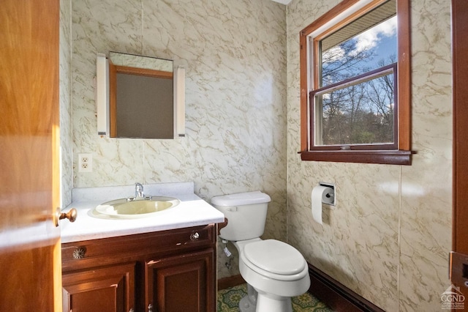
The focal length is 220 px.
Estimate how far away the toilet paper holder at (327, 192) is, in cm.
166.5
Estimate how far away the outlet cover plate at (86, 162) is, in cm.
148.3
